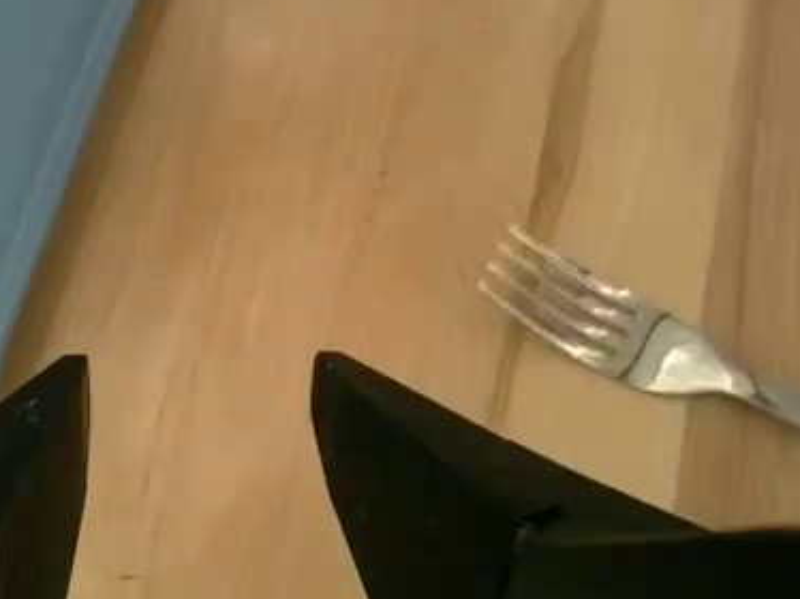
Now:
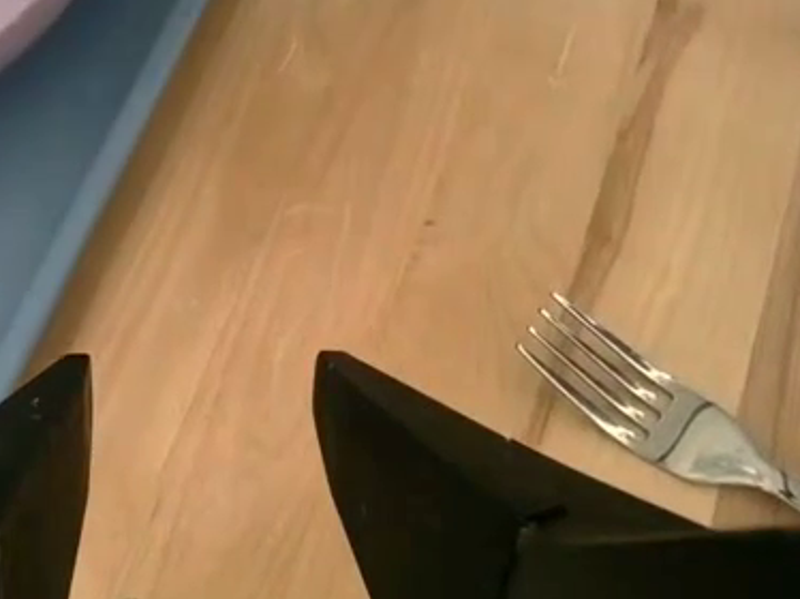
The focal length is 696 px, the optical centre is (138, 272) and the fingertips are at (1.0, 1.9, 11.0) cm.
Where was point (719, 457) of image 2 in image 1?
[685, 366]
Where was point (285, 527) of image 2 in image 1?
[272, 490]
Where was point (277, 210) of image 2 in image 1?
[233, 180]
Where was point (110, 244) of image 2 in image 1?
[75, 231]
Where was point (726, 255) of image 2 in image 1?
[675, 170]
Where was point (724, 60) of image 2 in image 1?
out of view
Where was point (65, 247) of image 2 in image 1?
[29, 238]
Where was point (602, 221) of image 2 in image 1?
[552, 154]
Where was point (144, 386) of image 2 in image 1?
[123, 364]
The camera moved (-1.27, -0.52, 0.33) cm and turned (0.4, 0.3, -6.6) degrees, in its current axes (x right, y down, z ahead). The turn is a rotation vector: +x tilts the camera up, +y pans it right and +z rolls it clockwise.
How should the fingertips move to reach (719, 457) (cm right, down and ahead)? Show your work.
In image 1: (685, 366)
Lens distortion: small
Without the rotation = (685, 366) rotated by (-0.4, -0.3, 6.6) degrees = (665, 432)
Shift in x = 665 - 719 = -54 px
Pixels from centre = 665 - 138 = 527 px
Depth = (focal length * move right - pixels from centre * move ahead) / shift = (696 * (-1.27) - 527 * 0.33) / (-54) = (-883.92 - 173.91) / (-54) = -1057.83 / (-54) = 19.6 cm
Right of the camera ≈ 16.6 cm
Down from the camera ≈ 5.3 cm
From the fingertips = (right, down, depth) - fingertips = (16.6, 5.3, 19.6) - (1.0, 1.9, 11.0) = (15.6, 3.4, 8.6) cm
Is that point where the fingertips would close? no
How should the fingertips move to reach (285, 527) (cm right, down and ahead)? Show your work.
In image 1: (272, 490)
Lens distortion: small
Without the rotation = (272, 490) rotated by (-0.4, -0.3, 6.6) degrees = (242, 509)
Shift in x = 242 - 285 = -43 px
Pixels from centre = 242 - 138 = 104 px
Depth = (focal length * move right - pixels from centre * move ahead) / shift = (696 * (-1.27) - 104 * 0.33) / (-43) = (-883.92 - 34.32) / (-43) = -918.24 / (-43) = 21.4 cm
Right of the camera = (x - centre x) * depth / focal length = (285 - 138) * 21.4 / 696 = 4.5 cm
Down from the camera = (y - centre y) * depth / focal length = (527 - 272) * 21.4 / 696 = 7.8 cm
From the fingertips = (right, down, depth) - fingertips = (4.5, 7.8, 21.4) - (1.0, 1.9, 11.0) = (3.5, 5.9, 10.4) cm
Is that point where the fingertips would close? no
